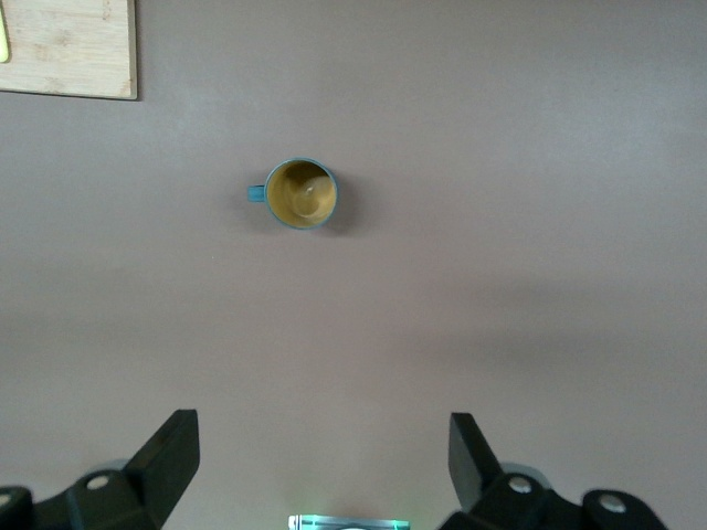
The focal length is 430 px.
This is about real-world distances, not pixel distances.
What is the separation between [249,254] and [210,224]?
6.7 centimetres

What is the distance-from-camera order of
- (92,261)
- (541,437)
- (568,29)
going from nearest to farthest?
(568,29) < (92,261) < (541,437)

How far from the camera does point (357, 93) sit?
55.3 centimetres

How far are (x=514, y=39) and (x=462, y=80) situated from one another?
0.263 feet

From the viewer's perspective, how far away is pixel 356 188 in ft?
1.90

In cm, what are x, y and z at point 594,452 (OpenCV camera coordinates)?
(37.3, 29.1, 66.3)

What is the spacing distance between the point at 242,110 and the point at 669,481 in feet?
2.80

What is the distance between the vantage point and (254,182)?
58.0cm

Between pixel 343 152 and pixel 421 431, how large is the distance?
43.2cm

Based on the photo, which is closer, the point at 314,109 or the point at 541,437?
the point at 314,109

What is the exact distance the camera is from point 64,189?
0.58 m

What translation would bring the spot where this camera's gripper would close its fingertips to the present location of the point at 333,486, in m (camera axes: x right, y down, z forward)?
(-0.027, 0.293, 0.518)

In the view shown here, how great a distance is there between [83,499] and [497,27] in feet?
2.01

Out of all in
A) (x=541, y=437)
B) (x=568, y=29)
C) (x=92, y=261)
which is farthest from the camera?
(x=541, y=437)

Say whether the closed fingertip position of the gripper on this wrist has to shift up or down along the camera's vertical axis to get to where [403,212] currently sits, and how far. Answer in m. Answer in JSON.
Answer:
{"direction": "up", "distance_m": 0.134}

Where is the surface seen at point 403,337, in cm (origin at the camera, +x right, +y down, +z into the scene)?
(6.9, 10.3, 62.5)

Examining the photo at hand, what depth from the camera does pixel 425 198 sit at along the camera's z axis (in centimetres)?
58.2

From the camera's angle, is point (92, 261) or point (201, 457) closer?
point (92, 261)

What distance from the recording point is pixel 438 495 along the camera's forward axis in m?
0.68

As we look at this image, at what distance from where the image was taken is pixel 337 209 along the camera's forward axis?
586 mm

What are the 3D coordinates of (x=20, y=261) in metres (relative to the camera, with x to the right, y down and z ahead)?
(-0.482, -0.008, 0.607)

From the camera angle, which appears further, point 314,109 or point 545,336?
point 545,336

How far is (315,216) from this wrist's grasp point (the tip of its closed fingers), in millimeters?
443

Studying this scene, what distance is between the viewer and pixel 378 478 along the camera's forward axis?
678mm

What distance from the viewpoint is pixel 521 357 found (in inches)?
24.79

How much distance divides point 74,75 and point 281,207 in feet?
1.03

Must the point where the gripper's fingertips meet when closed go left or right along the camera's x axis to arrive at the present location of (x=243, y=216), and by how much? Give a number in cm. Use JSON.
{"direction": "left", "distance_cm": 14.5}
